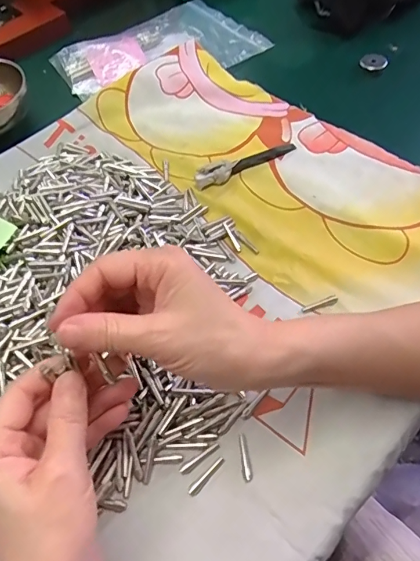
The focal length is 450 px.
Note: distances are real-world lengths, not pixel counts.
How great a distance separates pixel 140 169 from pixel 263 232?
14.2 cm

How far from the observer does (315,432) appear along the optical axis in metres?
0.29

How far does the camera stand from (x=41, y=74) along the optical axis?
0.55 metres

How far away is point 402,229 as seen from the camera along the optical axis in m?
0.37

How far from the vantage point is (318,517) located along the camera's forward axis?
26.9 centimetres

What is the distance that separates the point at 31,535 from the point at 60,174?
1.034 ft

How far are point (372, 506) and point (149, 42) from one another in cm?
61.4

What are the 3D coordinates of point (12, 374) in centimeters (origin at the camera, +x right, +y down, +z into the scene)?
(-13.4, 6.3, 30.4)

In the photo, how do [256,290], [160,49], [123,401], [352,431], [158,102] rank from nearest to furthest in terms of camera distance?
1. [123,401]
2. [352,431]
3. [256,290]
4. [158,102]
5. [160,49]

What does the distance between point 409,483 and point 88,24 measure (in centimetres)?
91.0

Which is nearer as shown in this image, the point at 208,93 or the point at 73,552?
the point at 73,552

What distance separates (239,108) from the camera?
48.7cm

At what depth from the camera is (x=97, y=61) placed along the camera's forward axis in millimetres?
528

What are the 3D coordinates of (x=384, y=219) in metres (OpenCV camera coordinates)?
(0.149, -0.051, 0.382)

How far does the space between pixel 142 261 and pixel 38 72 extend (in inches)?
17.48

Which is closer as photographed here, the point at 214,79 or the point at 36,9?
the point at 214,79

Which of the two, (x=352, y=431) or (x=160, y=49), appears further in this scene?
(x=160, y=49)

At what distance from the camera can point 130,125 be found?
480mm

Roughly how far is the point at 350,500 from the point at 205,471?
0.09 metres

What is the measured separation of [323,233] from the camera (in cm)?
38.2

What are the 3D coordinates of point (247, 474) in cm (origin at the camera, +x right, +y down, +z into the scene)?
(2.4, 12.1, 28.2)

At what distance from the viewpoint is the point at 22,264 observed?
1.151ft

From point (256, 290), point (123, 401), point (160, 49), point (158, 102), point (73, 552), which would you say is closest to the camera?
point (73, 552)
